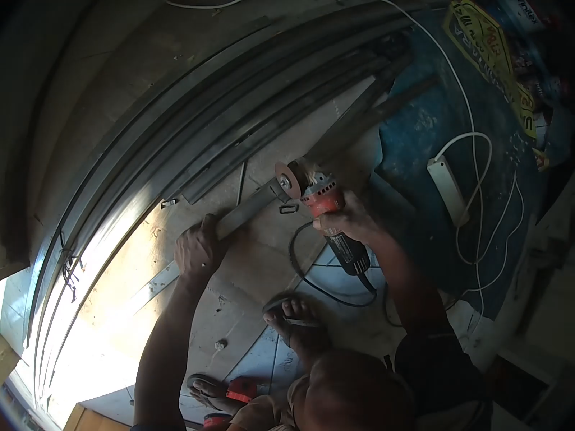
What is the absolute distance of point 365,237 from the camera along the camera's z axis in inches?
13.84

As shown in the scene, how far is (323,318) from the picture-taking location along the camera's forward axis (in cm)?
49.3

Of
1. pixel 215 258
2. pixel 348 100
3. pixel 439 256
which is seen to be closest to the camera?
pixel 215 258

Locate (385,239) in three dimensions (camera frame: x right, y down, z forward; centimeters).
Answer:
(16.5, 4.1, 34.8)

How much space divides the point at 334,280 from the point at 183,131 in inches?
18.54

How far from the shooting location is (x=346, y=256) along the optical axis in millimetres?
392

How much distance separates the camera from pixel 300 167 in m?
0.359

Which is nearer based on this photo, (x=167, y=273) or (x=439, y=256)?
(x=167, y=273)

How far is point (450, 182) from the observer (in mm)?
477

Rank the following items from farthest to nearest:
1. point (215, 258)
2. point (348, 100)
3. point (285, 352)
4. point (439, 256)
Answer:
point (439, 256)
point (285, 352)
point (348, 100)
point (215, 258)

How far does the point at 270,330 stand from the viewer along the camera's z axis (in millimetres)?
495

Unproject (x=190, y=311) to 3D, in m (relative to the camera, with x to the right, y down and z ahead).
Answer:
(-0.171, 0.167, 0.335)

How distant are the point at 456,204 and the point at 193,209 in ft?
2.250

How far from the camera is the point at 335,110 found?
460mm

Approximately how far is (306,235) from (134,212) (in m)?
0.369

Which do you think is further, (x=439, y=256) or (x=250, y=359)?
(x=439, y=256)

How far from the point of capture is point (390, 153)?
1.548 feet

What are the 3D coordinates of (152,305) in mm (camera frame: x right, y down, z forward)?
(-318, 211, 418)

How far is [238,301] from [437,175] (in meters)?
0.599

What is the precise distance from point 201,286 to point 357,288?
37.6 centimetres

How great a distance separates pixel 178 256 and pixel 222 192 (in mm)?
155

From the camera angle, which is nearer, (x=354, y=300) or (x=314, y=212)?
(x=314, y=212)

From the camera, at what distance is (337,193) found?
37.2cm
